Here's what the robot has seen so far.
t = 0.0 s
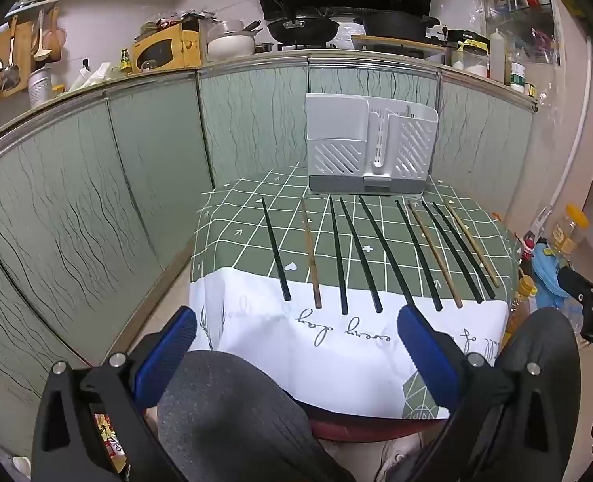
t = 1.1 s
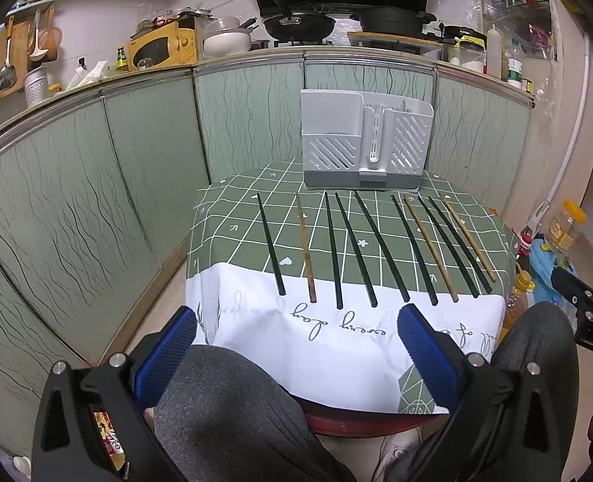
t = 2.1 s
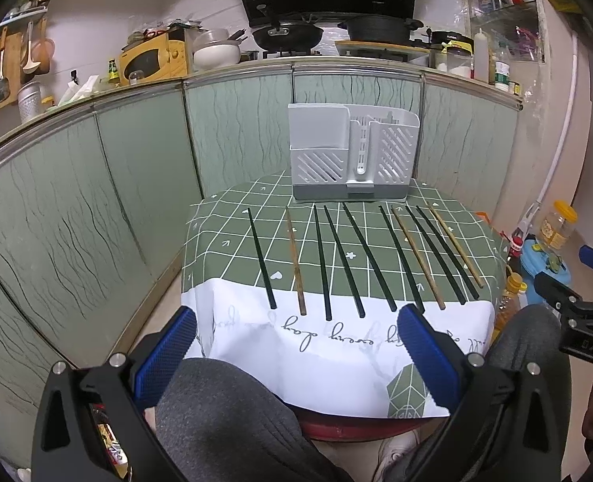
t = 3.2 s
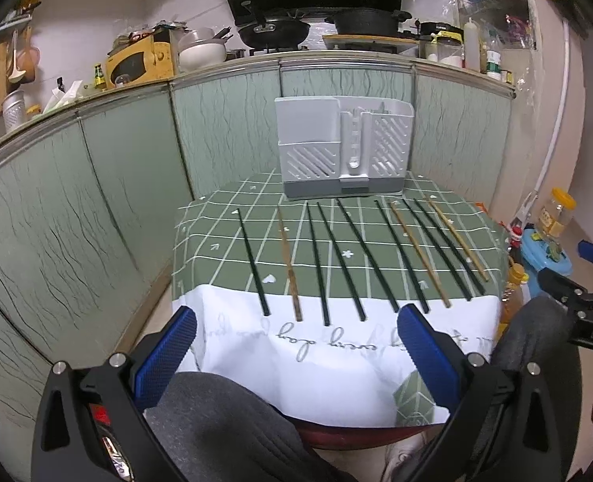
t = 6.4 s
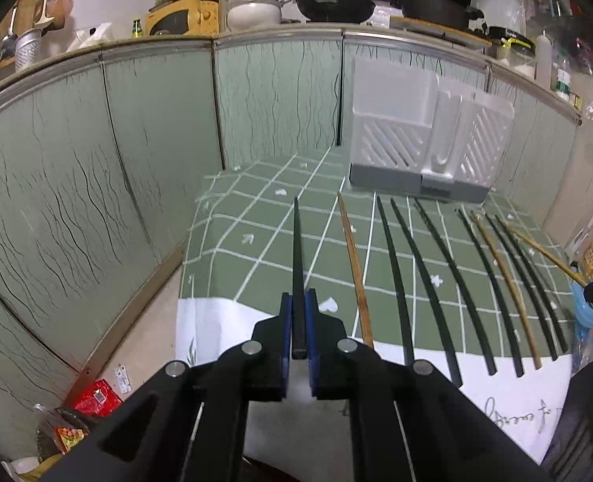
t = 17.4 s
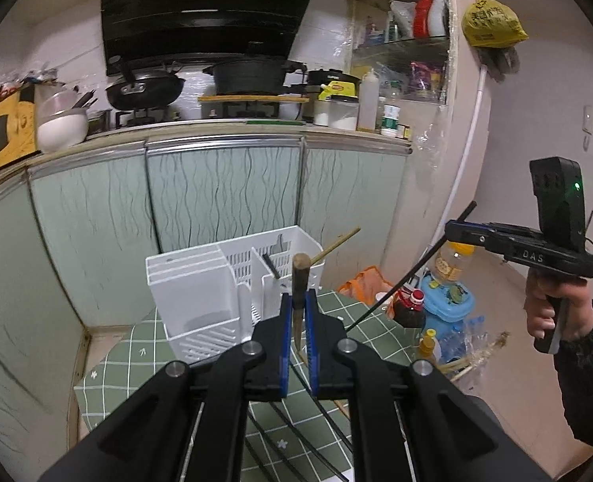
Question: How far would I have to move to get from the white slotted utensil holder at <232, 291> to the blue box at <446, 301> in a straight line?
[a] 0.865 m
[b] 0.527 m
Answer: [a] 0.865 m

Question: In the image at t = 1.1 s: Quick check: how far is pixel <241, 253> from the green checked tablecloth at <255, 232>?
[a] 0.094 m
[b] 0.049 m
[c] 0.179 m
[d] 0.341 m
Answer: [b] 0.049 m

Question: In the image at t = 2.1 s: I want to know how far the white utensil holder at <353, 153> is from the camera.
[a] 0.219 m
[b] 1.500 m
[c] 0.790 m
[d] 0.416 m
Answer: [d] 0.416 m

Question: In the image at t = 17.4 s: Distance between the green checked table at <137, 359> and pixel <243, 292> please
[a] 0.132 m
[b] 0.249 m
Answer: [b] 0.249 m

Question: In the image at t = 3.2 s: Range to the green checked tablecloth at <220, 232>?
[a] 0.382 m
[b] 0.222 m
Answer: [a] 0.382 m

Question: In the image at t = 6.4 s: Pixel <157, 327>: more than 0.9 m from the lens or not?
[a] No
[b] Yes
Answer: [a] No

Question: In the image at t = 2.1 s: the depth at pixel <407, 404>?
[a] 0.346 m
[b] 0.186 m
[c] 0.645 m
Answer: [b] 0.186 m

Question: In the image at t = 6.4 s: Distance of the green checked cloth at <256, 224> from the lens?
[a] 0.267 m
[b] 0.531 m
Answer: [a] 0.267 m

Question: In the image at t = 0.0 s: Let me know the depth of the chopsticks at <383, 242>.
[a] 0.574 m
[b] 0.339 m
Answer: [b] 0.339 m

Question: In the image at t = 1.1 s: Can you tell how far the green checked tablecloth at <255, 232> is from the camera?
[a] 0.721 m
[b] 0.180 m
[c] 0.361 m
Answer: [c] 0.361 m

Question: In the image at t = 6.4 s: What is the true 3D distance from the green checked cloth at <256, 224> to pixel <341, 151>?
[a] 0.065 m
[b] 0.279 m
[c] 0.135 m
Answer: [b] 0.279 m

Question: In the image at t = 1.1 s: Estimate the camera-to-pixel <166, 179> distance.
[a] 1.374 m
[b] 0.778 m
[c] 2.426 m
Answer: [b] 0.778 m

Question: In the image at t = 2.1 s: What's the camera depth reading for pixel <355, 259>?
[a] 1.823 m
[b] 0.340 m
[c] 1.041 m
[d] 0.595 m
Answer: [b] 0.340 m

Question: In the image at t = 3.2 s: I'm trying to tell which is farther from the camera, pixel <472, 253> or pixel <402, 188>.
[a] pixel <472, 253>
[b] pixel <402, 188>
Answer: [b] pixel <402, 188>

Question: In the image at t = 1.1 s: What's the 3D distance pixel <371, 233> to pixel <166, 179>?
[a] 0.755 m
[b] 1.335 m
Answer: [a] 0.755 m

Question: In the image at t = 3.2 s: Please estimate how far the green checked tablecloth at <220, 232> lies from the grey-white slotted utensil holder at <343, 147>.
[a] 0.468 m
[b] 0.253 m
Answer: [b] 0.253 m

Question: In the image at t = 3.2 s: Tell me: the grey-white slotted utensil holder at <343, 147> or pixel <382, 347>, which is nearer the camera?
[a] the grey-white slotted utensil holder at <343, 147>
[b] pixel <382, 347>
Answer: [b] pixel <382, 347>

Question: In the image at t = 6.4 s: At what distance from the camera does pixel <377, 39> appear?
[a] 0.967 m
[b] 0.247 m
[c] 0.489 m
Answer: [c] 0.489 m

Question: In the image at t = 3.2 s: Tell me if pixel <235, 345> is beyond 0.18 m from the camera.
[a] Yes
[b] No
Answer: [a] Yes

